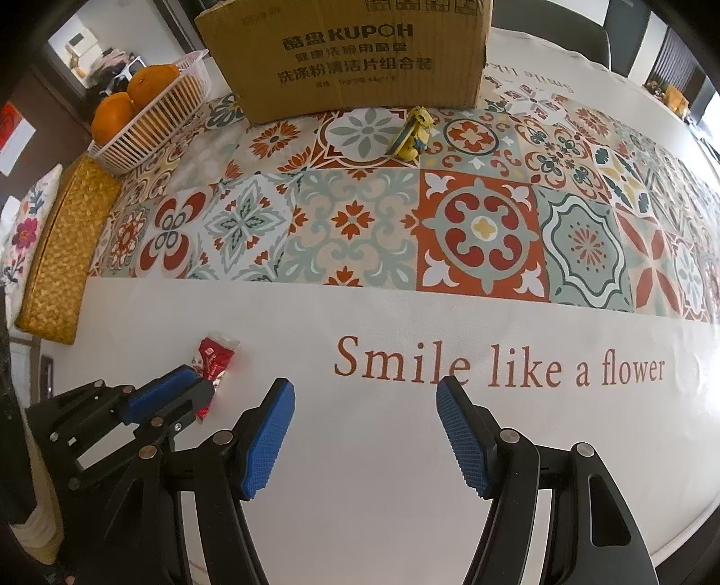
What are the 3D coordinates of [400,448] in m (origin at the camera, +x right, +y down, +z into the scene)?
(0.021, 0.082, 0.148)

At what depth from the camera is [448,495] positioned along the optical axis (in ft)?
0.445

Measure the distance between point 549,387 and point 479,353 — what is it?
5.6 centimetres

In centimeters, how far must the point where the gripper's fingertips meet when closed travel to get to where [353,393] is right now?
3.4

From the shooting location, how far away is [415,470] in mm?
143

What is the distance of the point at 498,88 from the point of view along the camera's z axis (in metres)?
0.215

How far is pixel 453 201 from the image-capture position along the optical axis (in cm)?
18.3

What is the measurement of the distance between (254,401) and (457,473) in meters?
0.136

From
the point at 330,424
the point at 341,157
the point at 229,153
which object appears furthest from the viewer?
the point at 229,153

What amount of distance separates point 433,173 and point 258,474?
0.214 metres

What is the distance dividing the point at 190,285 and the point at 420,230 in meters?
0.185

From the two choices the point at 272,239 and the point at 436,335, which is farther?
the point at 272,239

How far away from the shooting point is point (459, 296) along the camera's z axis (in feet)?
0.543

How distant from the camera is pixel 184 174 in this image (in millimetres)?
238

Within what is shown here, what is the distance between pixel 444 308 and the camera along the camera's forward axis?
165 mm

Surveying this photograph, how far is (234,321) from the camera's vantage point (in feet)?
0.597

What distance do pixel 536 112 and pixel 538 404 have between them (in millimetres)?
293

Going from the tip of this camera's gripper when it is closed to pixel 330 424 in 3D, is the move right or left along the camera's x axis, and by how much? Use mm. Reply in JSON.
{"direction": "left", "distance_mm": 21}

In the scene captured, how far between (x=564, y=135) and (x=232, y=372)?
376mm

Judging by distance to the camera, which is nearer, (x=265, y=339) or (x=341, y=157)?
(x=265, y=339)

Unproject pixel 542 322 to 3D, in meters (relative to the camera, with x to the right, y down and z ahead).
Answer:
(0.116, 0.008, 0.154)

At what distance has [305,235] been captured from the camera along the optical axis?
0.191m

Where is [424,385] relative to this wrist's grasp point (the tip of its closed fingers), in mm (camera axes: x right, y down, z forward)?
(34, 8, 26)

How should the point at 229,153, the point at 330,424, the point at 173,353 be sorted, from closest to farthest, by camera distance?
1. the point at 330,424
2. the point at 173,353
3. the point at 229,153

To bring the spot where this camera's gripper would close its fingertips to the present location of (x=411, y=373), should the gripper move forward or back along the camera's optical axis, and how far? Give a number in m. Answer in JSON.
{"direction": "forward", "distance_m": 0.029}

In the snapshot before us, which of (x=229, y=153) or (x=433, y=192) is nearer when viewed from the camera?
(x=433, y=192)

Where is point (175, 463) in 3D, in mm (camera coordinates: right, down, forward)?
(-59, 48, 61)
